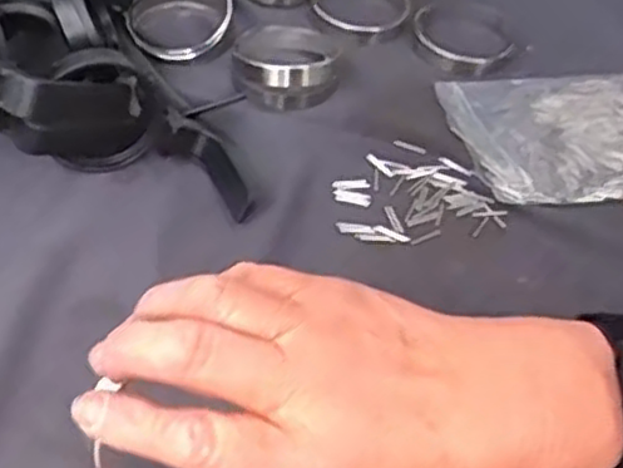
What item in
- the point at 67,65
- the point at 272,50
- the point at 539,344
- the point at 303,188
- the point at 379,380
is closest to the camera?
the point at 379,380

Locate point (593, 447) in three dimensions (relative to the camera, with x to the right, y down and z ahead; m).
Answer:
(0.090, 0.069, 0.272)

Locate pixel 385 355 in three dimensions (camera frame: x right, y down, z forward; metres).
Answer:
(0.023, 0.039, 0.265)

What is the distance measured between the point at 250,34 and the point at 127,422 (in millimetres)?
361

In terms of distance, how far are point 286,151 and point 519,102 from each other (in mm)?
168

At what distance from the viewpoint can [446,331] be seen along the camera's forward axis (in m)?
0.280

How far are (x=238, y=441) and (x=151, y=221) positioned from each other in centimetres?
24.4

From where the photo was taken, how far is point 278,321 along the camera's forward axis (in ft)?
0.861

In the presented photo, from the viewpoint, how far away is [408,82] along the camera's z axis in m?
0.574

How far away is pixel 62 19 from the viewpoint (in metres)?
0.468

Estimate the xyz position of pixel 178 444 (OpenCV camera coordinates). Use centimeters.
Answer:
(-4.1, 6.5, 24.9)

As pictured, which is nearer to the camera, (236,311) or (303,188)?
(236,311)

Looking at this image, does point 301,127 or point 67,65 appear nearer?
point 67,65

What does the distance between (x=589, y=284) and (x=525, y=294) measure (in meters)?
0.034

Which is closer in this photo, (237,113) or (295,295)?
(295,295)

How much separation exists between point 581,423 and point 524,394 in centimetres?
2.0

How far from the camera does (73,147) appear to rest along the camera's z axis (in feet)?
1.519

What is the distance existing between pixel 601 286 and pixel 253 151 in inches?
8.23

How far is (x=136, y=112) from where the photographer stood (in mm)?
497

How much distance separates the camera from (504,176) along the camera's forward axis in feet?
1.696

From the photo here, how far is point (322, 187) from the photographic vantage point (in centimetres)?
49.7

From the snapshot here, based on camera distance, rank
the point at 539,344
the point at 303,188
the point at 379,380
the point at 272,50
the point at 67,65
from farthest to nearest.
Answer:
the point at 272,50, the point at 303,188, the point at 67,65, the point at 539,344, the point at 379,380

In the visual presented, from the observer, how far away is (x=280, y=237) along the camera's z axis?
0.471 meters
